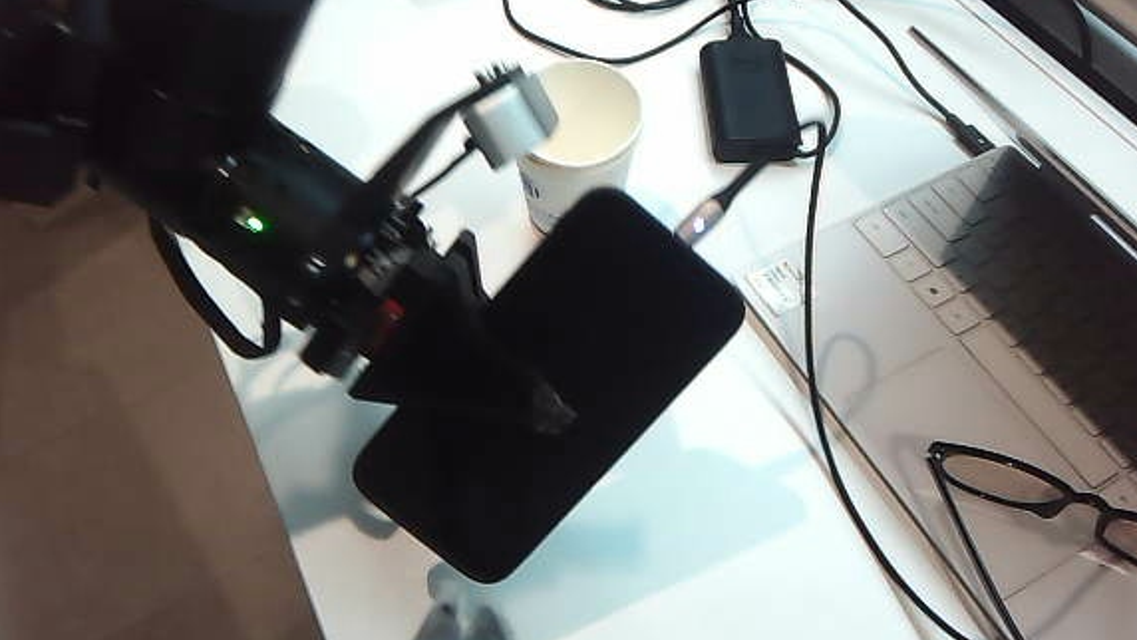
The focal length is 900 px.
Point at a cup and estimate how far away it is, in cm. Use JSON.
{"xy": [573, 144], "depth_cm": 47.8}
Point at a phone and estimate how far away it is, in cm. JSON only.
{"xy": [563, 372], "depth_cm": 37.1}
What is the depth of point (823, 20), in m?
0.639
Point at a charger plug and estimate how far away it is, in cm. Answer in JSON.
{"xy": [696, 213], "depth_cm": 51.0}
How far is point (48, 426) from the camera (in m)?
1.306
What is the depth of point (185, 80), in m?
0.290
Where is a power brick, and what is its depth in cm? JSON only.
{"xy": [750, 94], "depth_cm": 57.3}
